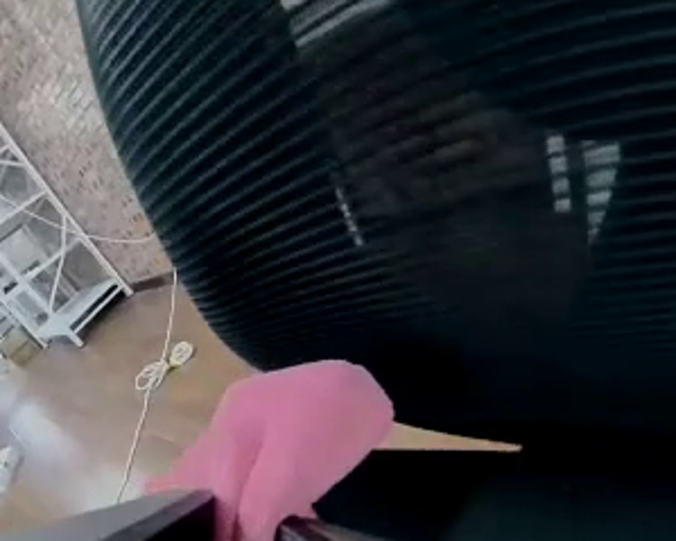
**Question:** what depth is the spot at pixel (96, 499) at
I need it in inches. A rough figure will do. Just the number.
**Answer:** 28

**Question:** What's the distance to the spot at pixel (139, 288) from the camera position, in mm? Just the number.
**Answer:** 2133

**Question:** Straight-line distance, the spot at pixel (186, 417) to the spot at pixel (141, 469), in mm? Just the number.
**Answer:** 213

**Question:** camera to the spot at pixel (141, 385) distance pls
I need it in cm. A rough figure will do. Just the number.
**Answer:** 113

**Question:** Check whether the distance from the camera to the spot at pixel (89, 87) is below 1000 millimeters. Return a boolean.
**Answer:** false

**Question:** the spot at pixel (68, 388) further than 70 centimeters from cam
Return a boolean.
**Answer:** true

